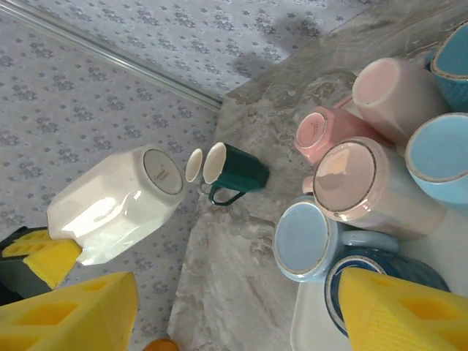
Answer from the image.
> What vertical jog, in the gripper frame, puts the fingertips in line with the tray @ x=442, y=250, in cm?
11.9 centimeters down
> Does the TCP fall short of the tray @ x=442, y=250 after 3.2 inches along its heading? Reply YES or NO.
YES
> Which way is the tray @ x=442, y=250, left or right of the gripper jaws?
right
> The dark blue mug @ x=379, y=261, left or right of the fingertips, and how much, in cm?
12.9 centimeters right
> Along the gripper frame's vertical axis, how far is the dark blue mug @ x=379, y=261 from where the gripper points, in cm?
10.7 centimeters down
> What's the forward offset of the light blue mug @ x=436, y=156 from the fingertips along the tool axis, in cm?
around 13.6 centimeters
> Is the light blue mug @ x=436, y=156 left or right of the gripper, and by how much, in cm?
15.6 centimeters right
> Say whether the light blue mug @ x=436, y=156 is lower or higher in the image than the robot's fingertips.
higher
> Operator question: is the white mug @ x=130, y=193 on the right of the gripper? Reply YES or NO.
NO
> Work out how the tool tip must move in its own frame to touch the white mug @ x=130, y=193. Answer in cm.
8.2 centimeters left; 3.5 centimeters down; 12.5 centimeters forward
